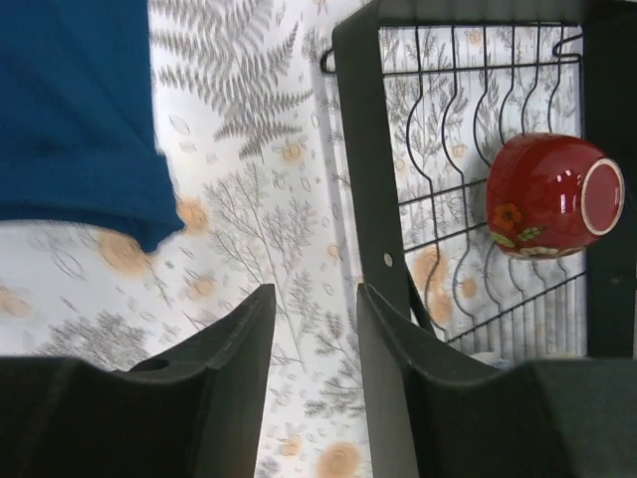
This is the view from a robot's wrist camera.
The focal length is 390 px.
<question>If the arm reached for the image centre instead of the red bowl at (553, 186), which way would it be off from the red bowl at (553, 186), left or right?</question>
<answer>Left.</answer>
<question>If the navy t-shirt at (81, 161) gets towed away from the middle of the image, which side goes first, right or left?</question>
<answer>Left.</answer>
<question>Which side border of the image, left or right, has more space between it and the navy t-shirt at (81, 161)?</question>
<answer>Right.</answer>
